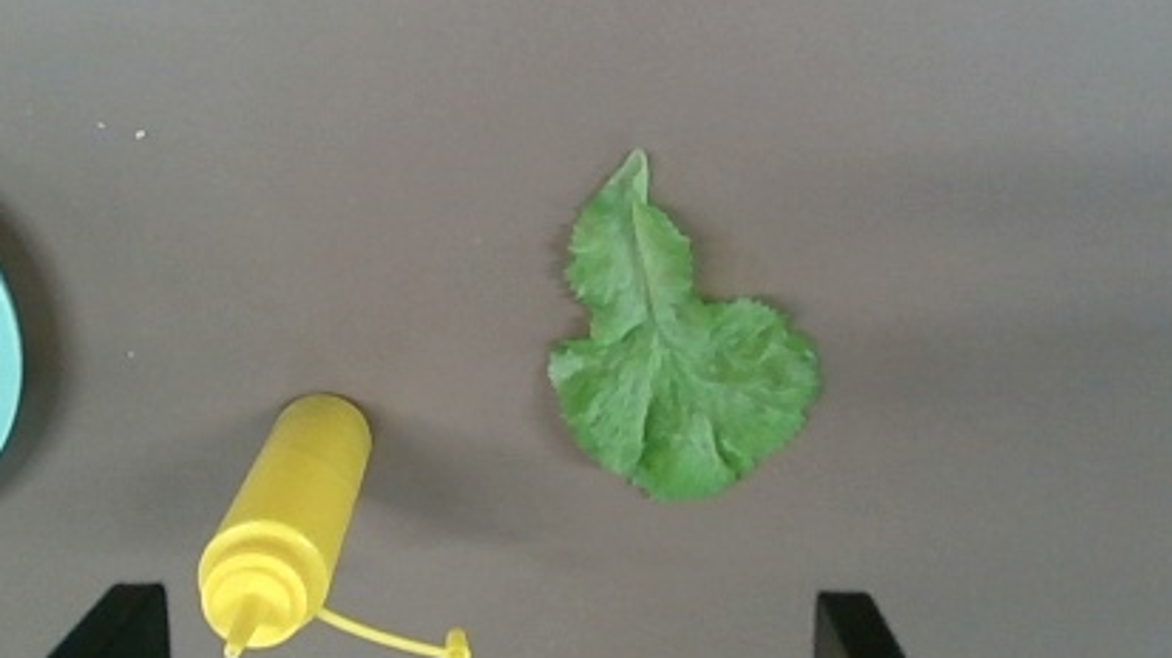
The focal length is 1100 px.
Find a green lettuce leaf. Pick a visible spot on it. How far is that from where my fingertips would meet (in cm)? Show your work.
Where the fingertips would meet: at (502, 616), depth ≈ 16.4 cm
Green lettuce leaf: at (685, 389), depth ≈ 52.6 cm
Ahead = object depth − fingertip depth = 52.6 − 16.4 = 36.2 cm
Right of the fingertips ≈ 6.4 cm
Down from the fingertips ≈ 2.3 cm
Straight-line distance = √(ahead² + right² + down²) = √(36.2² + 6.4² + 2.3²) = 36.8 cm
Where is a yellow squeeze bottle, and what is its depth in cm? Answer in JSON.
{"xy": [273, 551], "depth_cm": 38.3}
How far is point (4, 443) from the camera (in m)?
0.510
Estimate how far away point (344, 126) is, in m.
0.505
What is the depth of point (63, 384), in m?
0.531
